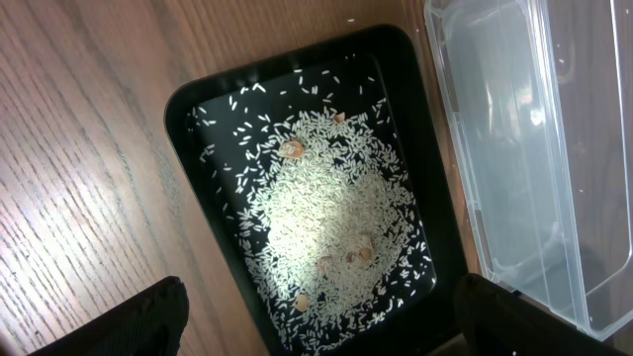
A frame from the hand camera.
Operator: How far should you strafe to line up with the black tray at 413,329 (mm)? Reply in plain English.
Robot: Measured sideways from the fingers, the position of the black tray at 413,329 is 95mm to the right.
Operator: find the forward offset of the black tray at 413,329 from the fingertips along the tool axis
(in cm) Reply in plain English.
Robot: In the pointing direction, the distance still to close between the jaws and the black tray at 413,329 is 15.1cm.
